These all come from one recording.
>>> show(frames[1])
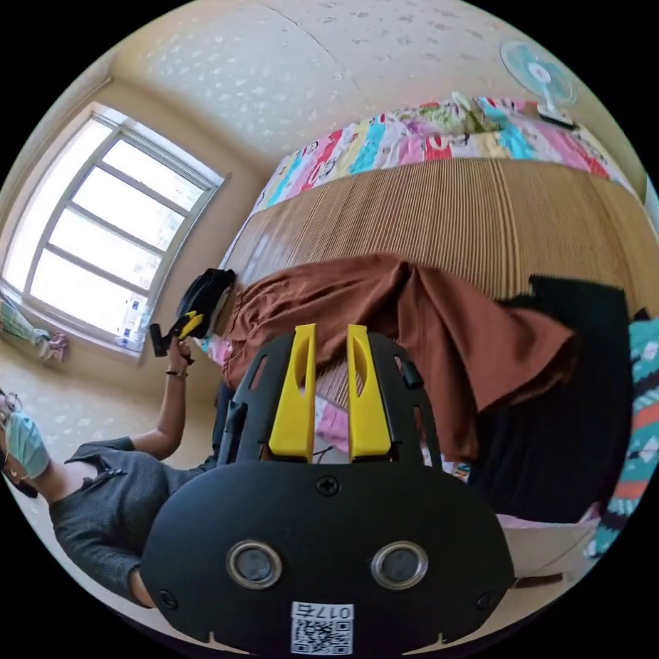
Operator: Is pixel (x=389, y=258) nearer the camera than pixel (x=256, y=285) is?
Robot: Yes
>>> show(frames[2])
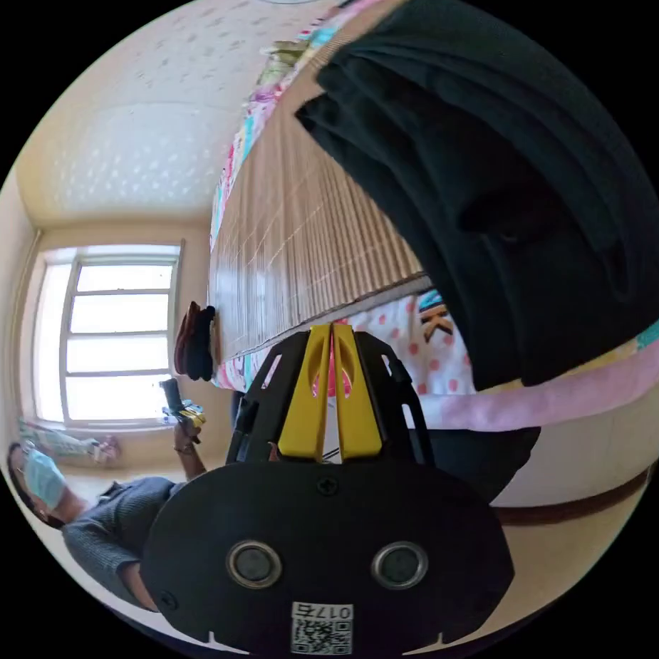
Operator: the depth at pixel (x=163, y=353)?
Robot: About 159.7 cm
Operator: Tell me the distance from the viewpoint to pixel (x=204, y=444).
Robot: About 162.1 cm
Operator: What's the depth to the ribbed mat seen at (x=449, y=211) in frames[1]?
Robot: About 41.7 cm
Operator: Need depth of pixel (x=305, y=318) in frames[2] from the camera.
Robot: About 26.5 cm
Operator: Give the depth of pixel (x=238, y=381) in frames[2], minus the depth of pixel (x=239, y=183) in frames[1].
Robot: -95.8 cm
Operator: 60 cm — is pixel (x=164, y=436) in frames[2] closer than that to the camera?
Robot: No
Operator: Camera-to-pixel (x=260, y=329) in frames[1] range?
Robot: About 57.5 cm
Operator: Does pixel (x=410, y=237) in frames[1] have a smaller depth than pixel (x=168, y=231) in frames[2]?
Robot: Yes
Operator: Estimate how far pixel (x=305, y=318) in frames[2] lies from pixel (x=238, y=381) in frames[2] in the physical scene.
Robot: About 45.6 cm
